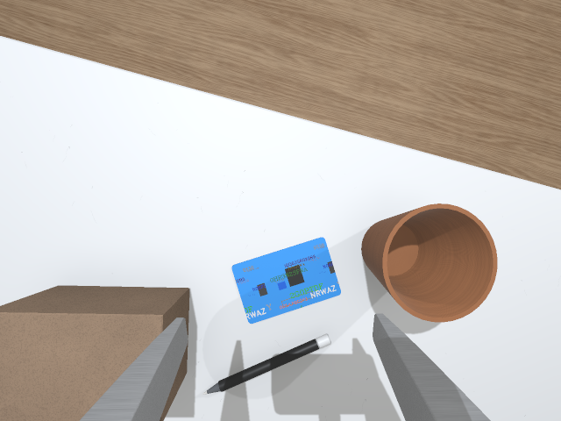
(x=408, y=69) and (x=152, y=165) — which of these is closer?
(x=152, y=165)

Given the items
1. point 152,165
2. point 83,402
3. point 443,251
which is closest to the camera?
point 83,402

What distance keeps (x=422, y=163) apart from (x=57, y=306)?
0.30 meters

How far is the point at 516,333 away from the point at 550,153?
0.98 meters

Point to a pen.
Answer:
(270, 364)

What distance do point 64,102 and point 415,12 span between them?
1.05 m

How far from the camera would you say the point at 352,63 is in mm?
925

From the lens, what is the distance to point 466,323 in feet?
0.89

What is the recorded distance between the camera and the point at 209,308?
260 millimetres

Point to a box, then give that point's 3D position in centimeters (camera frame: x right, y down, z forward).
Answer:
[79, 346], at (-12.6, 8.5, 18.7)

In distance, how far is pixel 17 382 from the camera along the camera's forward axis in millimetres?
185

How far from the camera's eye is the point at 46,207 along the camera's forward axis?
25.4 cm

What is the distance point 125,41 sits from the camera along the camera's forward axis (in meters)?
0.89

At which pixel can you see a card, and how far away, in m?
[286, 280], 0.263 m

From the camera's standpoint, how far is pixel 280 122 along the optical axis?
0.26 metres

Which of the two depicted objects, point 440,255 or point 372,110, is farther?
point 372,110

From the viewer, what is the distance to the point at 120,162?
0.843ft

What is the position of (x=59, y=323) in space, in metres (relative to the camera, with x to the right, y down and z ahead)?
(-0.138, 0.070, 0.187)

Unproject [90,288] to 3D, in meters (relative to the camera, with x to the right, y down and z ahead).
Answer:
(-0.157, 0.064, 0.248)

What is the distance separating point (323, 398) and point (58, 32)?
3.793 feet

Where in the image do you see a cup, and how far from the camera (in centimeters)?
[433, 260], 24.6 centimeters
